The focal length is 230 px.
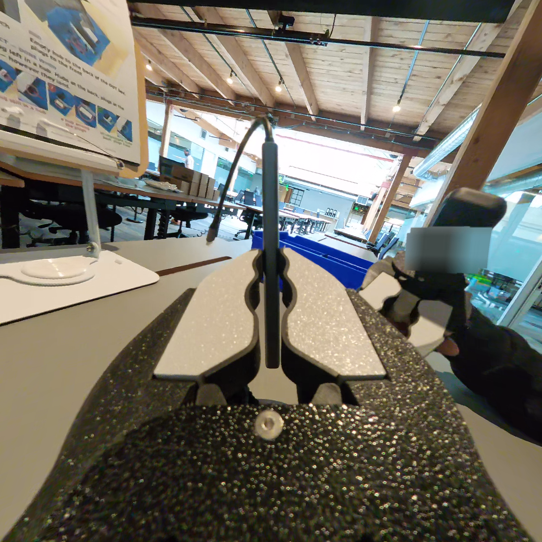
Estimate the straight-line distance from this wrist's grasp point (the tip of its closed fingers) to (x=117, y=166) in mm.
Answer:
356

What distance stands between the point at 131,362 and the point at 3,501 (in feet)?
0.455

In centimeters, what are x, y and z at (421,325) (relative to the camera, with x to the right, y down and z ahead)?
(13.5, 4.9, 20.4)

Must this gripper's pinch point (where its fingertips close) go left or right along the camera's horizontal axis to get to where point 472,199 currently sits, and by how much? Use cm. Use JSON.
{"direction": "right", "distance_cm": 17.5}

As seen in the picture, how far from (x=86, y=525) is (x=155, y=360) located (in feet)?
0.111

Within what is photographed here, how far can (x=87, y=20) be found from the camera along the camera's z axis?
12.16 inches

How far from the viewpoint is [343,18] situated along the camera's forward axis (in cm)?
293.1

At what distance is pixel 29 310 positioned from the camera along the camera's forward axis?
0.768ft

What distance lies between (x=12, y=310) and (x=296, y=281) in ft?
0.980

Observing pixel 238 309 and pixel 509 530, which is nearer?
pixel 509 530

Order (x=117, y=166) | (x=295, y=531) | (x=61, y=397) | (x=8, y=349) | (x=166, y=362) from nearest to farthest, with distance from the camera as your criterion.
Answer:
(x=295, y=531), (x=166, y=362), (x=61, y=397), (x=8, y=349), (x=117, y=166)

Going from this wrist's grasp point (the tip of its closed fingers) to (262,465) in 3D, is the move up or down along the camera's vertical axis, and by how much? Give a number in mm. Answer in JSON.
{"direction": "down", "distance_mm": 47}

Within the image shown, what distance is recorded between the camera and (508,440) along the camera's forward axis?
265mm

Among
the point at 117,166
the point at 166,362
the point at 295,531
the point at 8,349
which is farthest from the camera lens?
the point at 117,166

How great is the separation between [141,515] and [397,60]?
5.081 metres

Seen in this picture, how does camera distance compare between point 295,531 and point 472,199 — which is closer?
point 295,531

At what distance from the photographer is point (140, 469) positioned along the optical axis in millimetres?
43

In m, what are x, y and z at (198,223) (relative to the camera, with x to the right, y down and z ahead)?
(-1.552, -1.008, 4.876)

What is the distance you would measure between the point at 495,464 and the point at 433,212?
5.544ft

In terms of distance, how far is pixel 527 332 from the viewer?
10.296 ft

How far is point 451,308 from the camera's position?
0.216 meters

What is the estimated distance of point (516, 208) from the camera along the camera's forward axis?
4024mm

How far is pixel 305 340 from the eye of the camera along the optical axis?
0.074 metres

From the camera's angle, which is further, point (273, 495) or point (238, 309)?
point (238, 309)

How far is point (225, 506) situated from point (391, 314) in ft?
0.881

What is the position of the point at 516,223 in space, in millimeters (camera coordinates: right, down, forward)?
(4207, -806, 3897)

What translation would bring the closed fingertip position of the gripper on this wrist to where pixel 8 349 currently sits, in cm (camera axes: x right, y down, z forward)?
(-22.2, 7.6, 4.8)
